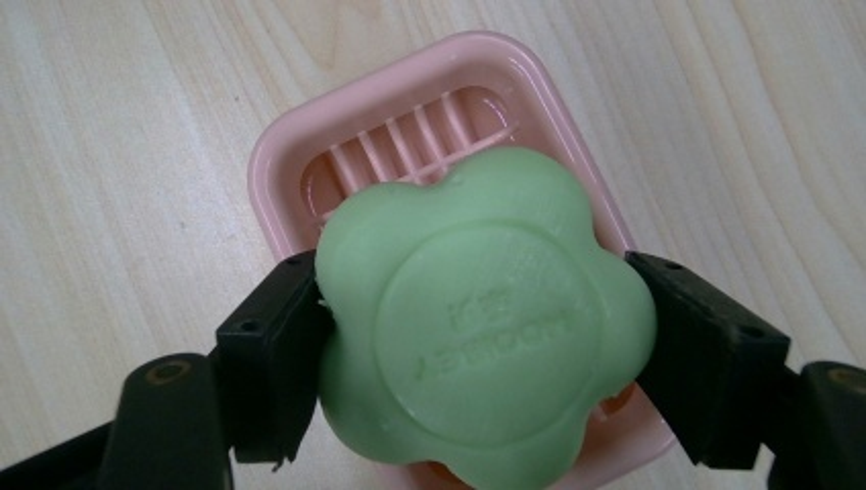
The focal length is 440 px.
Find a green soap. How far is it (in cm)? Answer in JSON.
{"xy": [495, 313], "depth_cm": 6.9}
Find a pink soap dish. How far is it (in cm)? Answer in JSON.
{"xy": [464, 99], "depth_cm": 11.7}
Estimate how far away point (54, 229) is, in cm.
14.4
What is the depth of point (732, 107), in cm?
14.4
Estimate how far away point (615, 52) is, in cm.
14.5
